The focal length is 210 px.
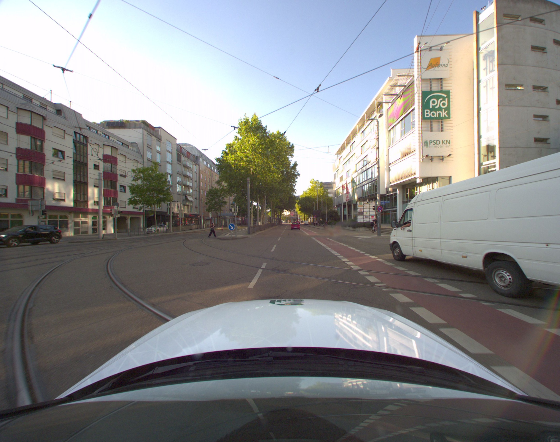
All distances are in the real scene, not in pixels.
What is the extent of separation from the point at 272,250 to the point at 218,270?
4538mm

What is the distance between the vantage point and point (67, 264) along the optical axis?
824 cm

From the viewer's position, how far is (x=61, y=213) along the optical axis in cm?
2733

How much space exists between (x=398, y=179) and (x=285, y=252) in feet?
100.0

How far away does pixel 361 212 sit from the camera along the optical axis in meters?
30.2

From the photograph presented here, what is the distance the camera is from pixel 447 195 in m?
5.67

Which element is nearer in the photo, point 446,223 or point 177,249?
point 446,223

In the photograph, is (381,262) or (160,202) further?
(160,202)

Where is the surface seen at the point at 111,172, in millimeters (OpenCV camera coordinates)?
(-28423, -7634, 34572)

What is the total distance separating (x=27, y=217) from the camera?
23.7 metres

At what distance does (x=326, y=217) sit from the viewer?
174 feet

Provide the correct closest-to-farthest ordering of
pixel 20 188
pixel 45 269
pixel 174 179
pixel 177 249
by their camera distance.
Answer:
pixel 45 269, pixel 177 249, pixel 20 188, pixel 174 179

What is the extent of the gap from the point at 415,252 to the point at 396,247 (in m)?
1.31

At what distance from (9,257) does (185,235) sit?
53.6 feet

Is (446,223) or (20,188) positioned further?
(20,188)

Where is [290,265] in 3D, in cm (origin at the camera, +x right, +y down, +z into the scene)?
(21, 159, 742)

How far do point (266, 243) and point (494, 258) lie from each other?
11410 mm

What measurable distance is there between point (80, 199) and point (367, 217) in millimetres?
41403

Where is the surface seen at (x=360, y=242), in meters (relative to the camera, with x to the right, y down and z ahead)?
(5.52, 1.64, 15.11)

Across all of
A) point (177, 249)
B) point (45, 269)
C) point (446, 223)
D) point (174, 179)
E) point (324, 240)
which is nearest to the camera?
point (446, 223)

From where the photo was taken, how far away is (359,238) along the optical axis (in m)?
19.2

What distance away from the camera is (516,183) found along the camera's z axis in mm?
3946

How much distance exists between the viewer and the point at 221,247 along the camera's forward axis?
42.6 feet
